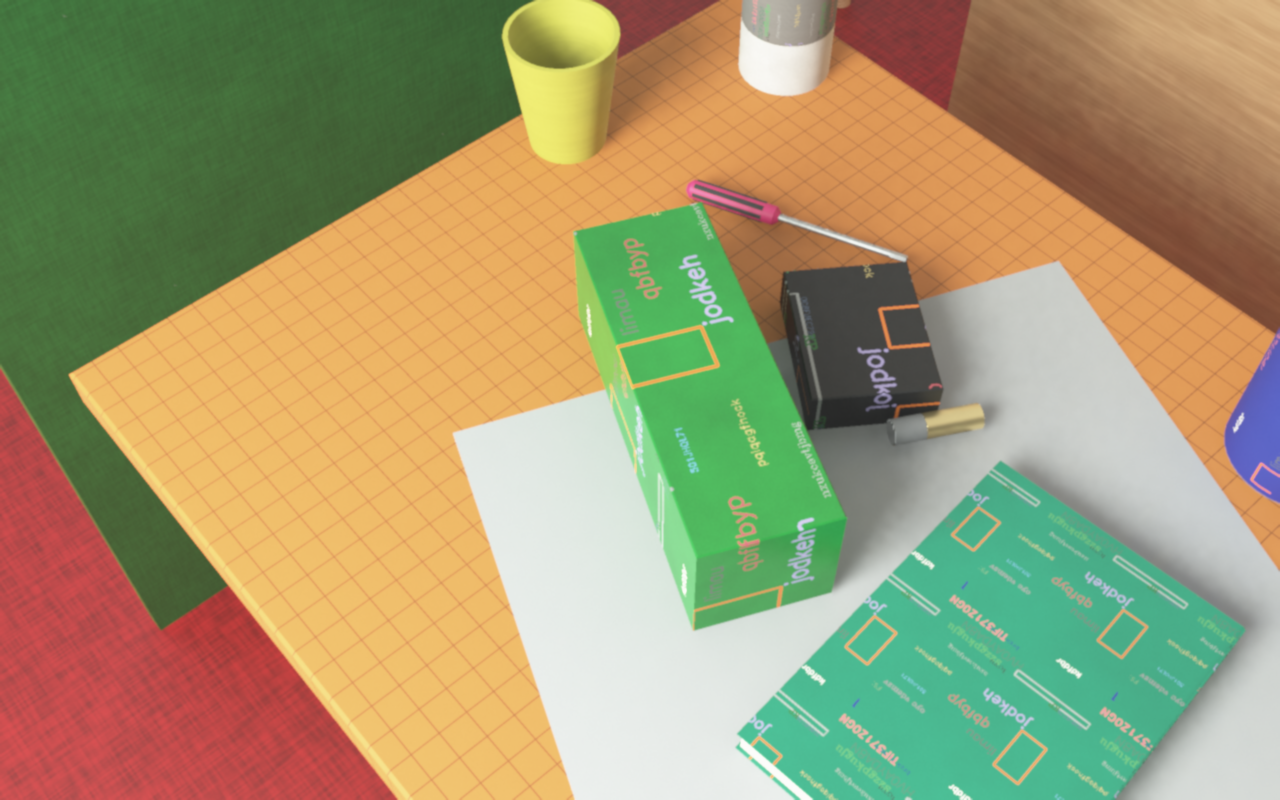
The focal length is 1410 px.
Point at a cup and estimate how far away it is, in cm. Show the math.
Location: (569, 94)
Edge pixels: (514, 82), (613, 82)
Apparent span = 613 − 514 = 99 px
Real span ≈ 5.8 cm
Depth = focal length × real span / apparent span = 1410 × 5.8 / 99 = 82.6 cm
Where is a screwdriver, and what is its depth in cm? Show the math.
Location: (770, 214)
Edge pixels: (687, 186), (906, 259)
Apparent span = √((906 − 687)² + (259 − 186)²) = 231 px
Real span ≈ 13.9 cm
Depth = focal length × real span / apparent span = 1410 × 13.9 / 231 = 84.8 cm
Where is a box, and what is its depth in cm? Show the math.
Location: (858, 345)
Edge pixels: (791, 356), (925, 328)
Apparent span = √((925 − 791)² + (356 − 328)²) = 137 px
Real span ≈ 7.4 cm
Depth = focal length × real span / apparent span = 1410 × 7.4 / 137 = 76.2 cm
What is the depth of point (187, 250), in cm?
111.6
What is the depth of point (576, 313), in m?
0.813
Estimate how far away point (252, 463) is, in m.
0.753
